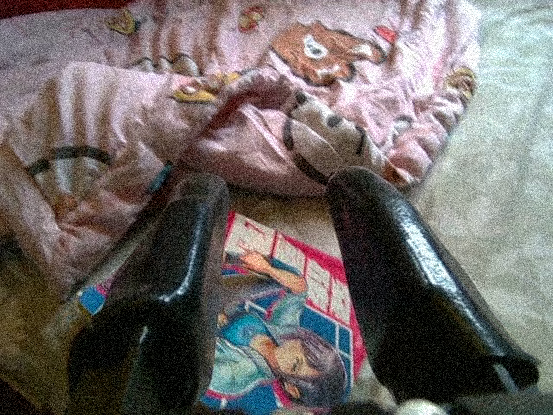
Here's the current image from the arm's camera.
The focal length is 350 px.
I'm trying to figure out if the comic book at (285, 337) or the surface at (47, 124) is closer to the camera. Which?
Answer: the comic book at (285, 337)
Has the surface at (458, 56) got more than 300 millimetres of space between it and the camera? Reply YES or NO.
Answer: YES
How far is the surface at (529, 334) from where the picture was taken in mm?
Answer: around 258 millimetres
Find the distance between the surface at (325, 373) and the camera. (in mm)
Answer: around 230 millimetres
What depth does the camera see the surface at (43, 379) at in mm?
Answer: around 284 millimetres
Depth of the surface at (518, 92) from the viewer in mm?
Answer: around 502 millimetres
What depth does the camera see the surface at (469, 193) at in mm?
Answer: around 361 millimetres
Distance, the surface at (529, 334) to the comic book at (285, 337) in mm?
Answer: around 184 millimetres
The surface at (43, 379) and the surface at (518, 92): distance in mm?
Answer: around 665 millimetres
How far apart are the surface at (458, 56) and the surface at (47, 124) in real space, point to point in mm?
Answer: around 571 millimetres
